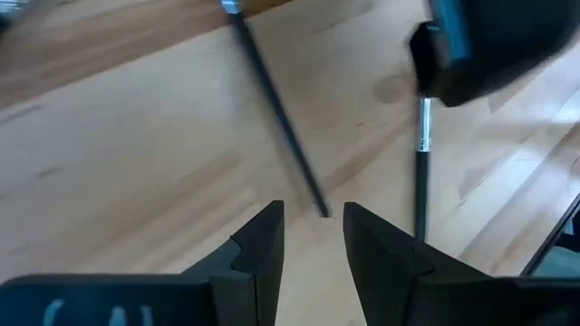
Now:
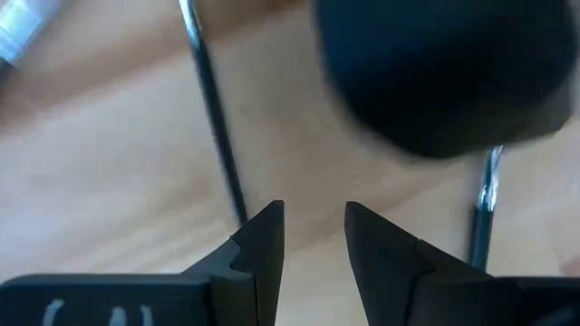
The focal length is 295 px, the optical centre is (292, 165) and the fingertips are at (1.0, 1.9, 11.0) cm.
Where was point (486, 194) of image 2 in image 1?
[423, 136]
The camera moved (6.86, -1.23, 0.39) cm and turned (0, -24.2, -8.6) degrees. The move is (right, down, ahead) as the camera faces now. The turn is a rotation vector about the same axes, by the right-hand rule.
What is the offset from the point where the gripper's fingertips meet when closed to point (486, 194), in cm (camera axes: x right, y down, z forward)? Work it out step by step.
Match in image 1: (423, 136)
Lens distortion: small
Without the rotation = (423, 136) rotated by (0, 24.2, 8.6) degrees = (625, 164)
Parallax in x = 625 - 486 = 139 px
Pixels from centre = 625 - 292 = 333 px
Depth = (focal length × move right - pixels from centre × move ahead) / parallax = (295 × 6.86 - 333 × 0.39) / 139 = (2023.7 - 129.87) / 139 = 1893.83 / 139 = 13.6 cm
Right of the camera ≈ 9.1 cm
Down from the camera ≈ 1.3 cm
Offset = (right, down, depth) - fingertips = (9.1, 1.3, 13.6) - (1.0, 1.9, 11.0) = (8.1, -0.6, 2.6) cm
Would closing now pinch that exact spot? no
